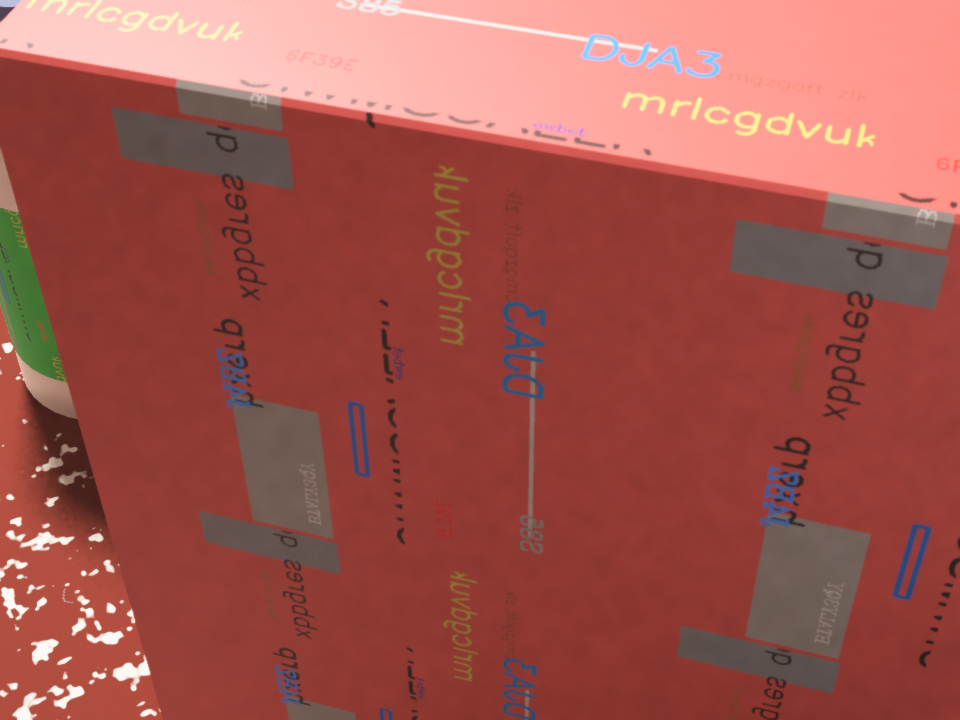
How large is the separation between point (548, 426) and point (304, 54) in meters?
0.063

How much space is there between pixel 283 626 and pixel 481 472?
67 mm

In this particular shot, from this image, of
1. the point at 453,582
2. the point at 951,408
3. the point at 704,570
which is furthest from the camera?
the point at 453,582

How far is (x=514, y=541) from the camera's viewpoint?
243mm

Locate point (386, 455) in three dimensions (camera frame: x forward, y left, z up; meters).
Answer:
(0.238, 0.014, -0.015)

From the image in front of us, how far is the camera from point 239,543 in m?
0.267

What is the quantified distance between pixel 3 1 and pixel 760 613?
233 mm

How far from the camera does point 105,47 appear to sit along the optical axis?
8.04 inches

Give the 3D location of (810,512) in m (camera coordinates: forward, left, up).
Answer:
(0.219, -0.047, -0.021)

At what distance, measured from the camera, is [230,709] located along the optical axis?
308 millimetres

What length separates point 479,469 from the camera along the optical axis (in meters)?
0.234

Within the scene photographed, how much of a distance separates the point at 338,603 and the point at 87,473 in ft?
0.585

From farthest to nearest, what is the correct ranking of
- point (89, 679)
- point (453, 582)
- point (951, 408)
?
point (89, 679)
point (453, 582)
point (951, 408)

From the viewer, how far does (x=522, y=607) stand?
0.836 feet

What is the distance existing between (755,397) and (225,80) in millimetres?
81

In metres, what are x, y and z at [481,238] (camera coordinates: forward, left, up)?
(0.201, 0.000, 0.016)

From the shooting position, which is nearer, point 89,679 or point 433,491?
point 433,491

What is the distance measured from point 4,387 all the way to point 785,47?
310 millimetres

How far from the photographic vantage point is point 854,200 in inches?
7.11

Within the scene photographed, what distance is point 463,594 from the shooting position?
10.13 inches

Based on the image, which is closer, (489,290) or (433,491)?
(489,290)

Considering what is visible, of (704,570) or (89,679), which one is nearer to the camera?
(704,570)

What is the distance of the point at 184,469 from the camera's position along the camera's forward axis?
0.256 m
